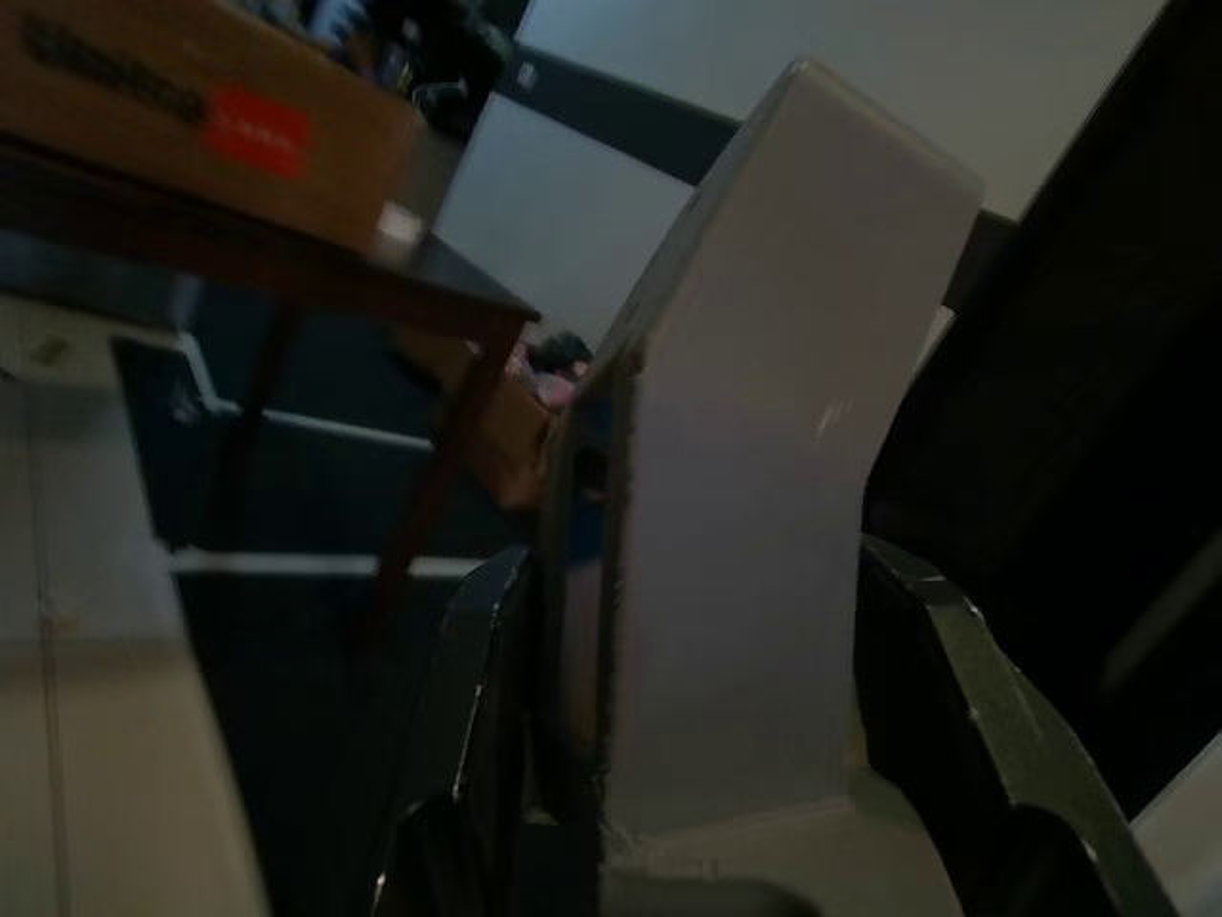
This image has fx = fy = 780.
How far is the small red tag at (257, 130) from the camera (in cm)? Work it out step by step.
Real size ≈ 6.6 cm
Opposite edges: (246, 161), (268, 100)
Size in the image = √((268 − 246)² + (161 − 100)²) = 65 px
Distance from the camera = focal length × real size ÷ size in the image = 780 × 6.6 ÷ 65 = 79.2 cm
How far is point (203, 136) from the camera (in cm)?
76.8
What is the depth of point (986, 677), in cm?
7.1
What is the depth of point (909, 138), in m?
0.09
